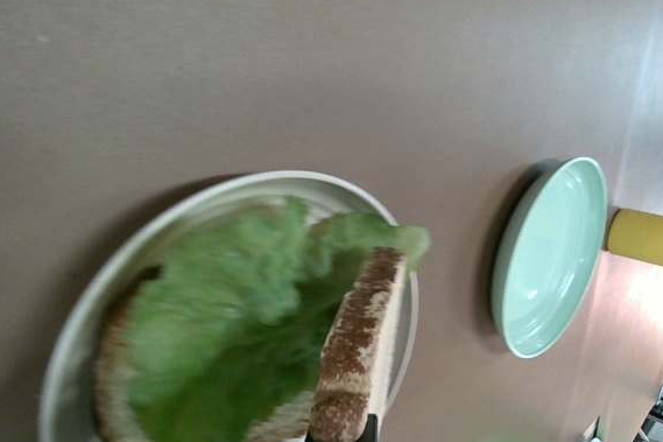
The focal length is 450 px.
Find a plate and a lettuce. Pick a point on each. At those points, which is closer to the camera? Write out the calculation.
Plate: pixel (66, 370), depth ≈ 16.3 cm
Lettuce: pixel (230, 323), depth ≈ 19.6 cm
Depths: 16.3 < 19.6
Answer: plate
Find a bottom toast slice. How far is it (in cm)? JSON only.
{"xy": [114, 393], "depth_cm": 18.0}
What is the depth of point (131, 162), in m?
0.177
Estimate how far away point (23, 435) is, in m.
0.179
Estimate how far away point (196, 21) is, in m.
0.179
